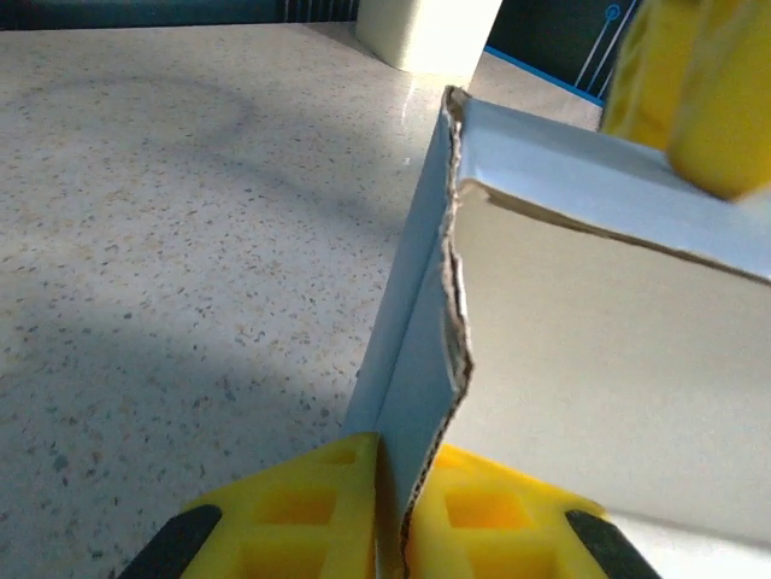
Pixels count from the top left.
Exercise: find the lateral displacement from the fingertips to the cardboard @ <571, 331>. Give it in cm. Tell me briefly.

The left/right displacement of the cardboard @ <571, 331> relative to the tool tip is 3.2 centimeters right.

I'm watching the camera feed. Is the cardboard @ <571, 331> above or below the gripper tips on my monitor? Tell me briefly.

In the picture, the cardboard @ <571, 331> is above the gripper tips.

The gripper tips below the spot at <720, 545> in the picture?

No.

